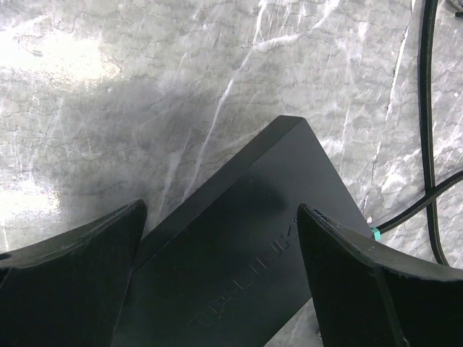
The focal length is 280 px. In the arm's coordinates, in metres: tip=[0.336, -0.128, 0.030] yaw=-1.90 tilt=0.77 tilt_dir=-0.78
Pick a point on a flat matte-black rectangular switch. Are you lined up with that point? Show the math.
Flat matte-black rectangular switch: at (246, 246)
Going straight down, the gripper lands at: (219, 209)
Gap right in the image ≈ 0.013 m
Gap up in the image ≈ -0.021 m
Image right, in the arm's axes = (cos(yaw), sin(yaw)) = (cos(-1.90), sin(-1.90)) = (-0.323, -0.946)
Image up, in the arm's axes = (-sin(yaw), cos(yaw)) = (0.946, -0.323)
Move = gap right × image right + gap up × image up = 0.013 × (-0.323, -0.946) + (-0.021) × (0.946, -0.323) = (-0.024, -0.006) m
Target = tip + move = (0.336, -0.128) + (-0.024, -0.006) = (0.312, -0.134) m
Distance to move = √((-0.024)² + (-0.006)²) = 0.025 m
Lined up (within 0.02 m)? 0.025 ≥ 0.02, so no
